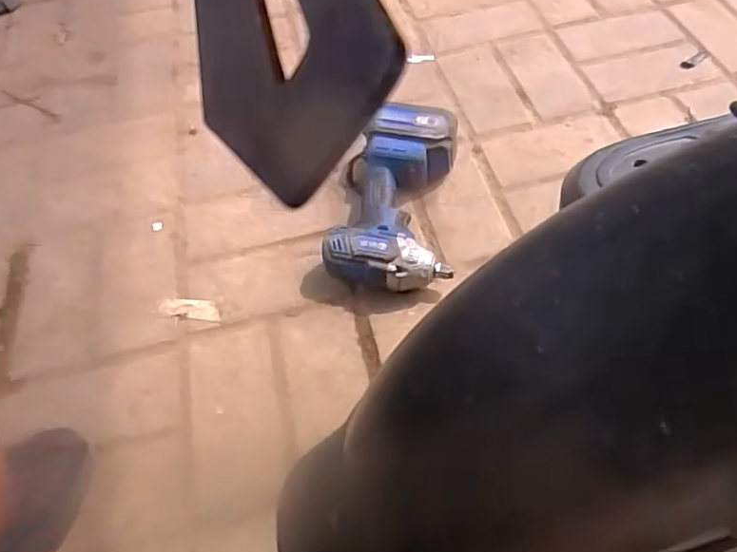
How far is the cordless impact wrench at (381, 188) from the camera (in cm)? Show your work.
Edges: (389, 102), (389, 293)
Physical size across the line of sight ≈ 23.0 cm
Apparent size = 293 - 102 = 191 px
Focal length ≈ 600 px
Distance from the camera = focal length · physical size / apparent size = 600 · 23.0 / 191 = 72.3 cm
